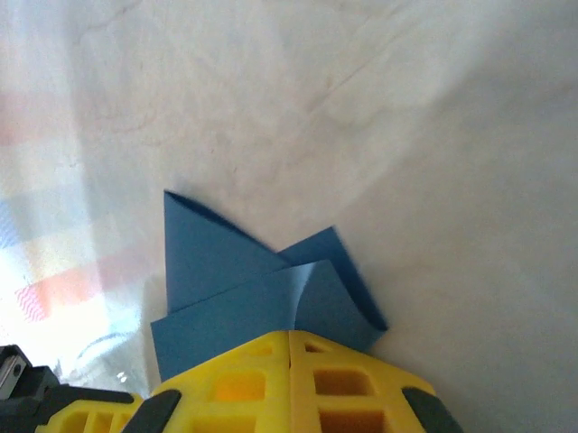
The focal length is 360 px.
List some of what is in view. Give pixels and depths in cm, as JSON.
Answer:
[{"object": "paper", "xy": [227, 271], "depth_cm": 10.2}]

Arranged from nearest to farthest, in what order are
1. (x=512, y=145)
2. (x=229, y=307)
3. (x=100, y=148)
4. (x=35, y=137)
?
1. (x=512, y=145)
2. (x=229, y=307)
3. (x=100, y=148)
4. (x=35, y=137)

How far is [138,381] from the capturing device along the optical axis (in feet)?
0.630

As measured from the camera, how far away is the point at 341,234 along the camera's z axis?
0.072 meters

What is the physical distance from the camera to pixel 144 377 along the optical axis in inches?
7.25

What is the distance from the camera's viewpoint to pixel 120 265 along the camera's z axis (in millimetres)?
156

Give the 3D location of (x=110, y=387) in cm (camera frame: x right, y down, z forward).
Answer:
(-11.7, 11.4, 23.6)

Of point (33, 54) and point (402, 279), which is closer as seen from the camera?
point (402, 279)

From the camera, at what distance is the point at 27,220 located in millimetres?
244

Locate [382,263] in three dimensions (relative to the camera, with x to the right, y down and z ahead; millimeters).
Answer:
(19, 9, 68)

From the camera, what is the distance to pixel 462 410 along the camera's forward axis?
2.63 inches

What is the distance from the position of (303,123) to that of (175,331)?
0.101 metres

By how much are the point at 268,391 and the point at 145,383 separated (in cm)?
15.1

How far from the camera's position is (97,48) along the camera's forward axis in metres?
0.111

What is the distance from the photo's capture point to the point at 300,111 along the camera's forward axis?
70 mm

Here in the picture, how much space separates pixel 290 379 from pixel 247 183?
44mm

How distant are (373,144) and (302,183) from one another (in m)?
0.018

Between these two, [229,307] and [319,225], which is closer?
[319,225]
